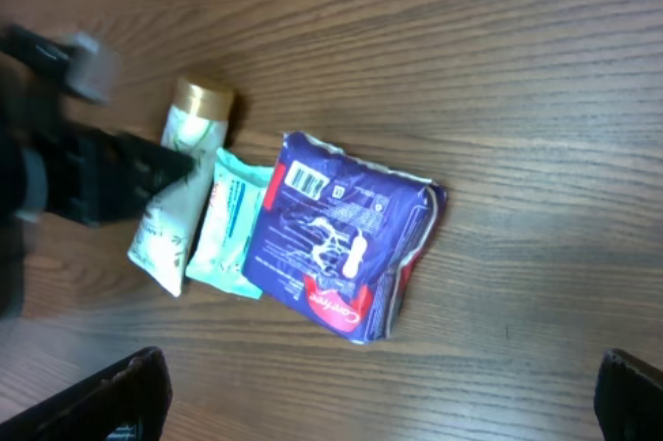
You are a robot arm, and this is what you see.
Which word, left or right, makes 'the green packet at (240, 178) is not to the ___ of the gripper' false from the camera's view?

Left

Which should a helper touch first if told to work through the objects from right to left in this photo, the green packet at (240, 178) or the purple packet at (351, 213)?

The purple packet

